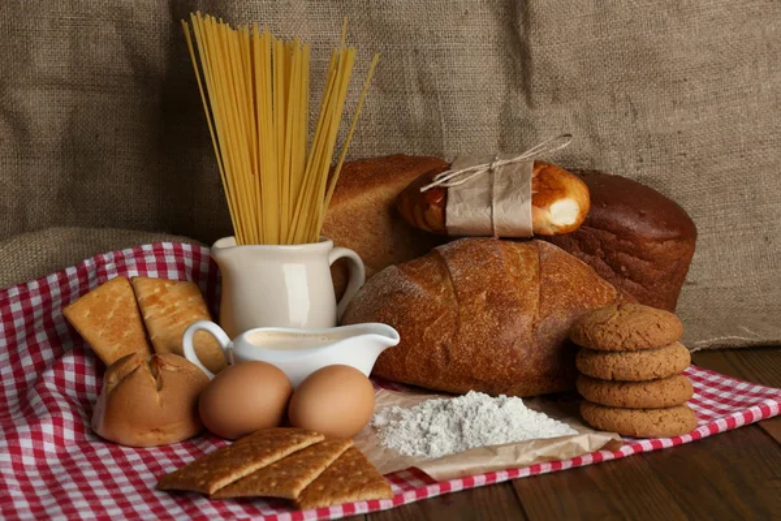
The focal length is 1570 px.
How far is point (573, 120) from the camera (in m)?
1.407
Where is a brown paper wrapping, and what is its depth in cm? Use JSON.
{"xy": [487, 452], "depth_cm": 101.5}
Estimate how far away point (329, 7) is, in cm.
139.5
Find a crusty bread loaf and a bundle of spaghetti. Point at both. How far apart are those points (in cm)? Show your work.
Crusty bread loaf: pixel (483, 317), depth ≈ 115.1 cm
Bundle of spaghetti: pixel (271, 125), depth ≈ 119.4 cm
Offset across the image ≈ 21.4 cm
Depth offset = 119.4 - 115.1 = 4.3 cm
Total distance = √(offset across the image² + depth offset²) = √(21.4² + 4.3²) = 21.8 cm
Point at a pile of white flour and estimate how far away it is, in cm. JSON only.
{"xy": [462, 425], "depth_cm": 105.1}
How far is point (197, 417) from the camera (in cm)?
108.0
